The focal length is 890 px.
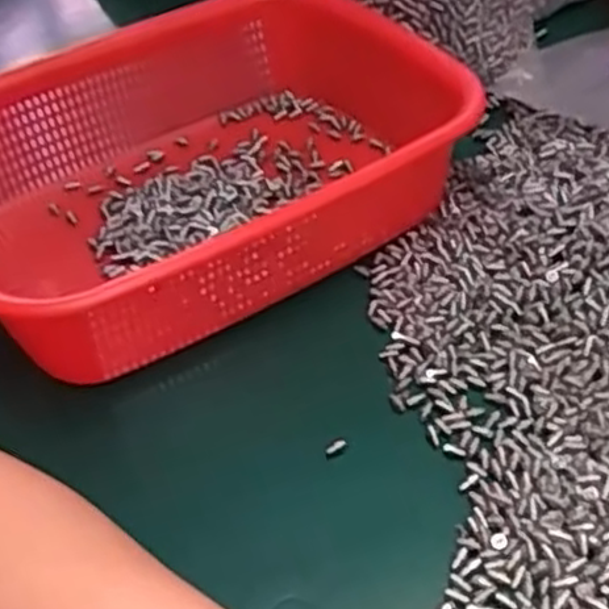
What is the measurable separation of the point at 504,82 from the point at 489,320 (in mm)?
203

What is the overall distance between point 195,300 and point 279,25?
220 mm

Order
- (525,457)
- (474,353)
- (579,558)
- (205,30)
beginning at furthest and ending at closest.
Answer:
(205,30) > (474,353) > (525,457) > (579,558)

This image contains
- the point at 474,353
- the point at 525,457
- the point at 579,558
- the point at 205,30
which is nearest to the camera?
the point at 579,558

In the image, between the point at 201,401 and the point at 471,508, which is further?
the point at 201,401

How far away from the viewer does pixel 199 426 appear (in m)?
0.414

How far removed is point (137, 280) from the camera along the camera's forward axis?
37.4cm

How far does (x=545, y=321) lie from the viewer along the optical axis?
42.8cm

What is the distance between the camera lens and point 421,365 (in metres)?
0.423

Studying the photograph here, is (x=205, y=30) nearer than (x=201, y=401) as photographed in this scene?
No

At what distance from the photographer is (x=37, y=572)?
0.289m

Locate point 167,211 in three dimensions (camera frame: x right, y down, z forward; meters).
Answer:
(-0.076, -0.051, 0.503)

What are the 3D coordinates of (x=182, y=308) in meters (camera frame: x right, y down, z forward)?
(-0.057, 0.002, 0.420)

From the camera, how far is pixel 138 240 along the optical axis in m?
0.493

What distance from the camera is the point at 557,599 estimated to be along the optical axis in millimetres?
328

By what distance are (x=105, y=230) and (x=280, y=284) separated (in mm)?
112

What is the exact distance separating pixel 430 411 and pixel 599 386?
7.7 cm

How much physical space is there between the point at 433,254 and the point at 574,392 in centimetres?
11.1

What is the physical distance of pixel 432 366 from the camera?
1.384 ft

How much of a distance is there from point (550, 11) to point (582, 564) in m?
0.467

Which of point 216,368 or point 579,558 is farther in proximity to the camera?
point 216,368

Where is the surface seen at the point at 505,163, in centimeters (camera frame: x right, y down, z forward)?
(11.9, -8.2, 52.5)

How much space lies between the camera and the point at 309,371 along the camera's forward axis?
0.430 meters
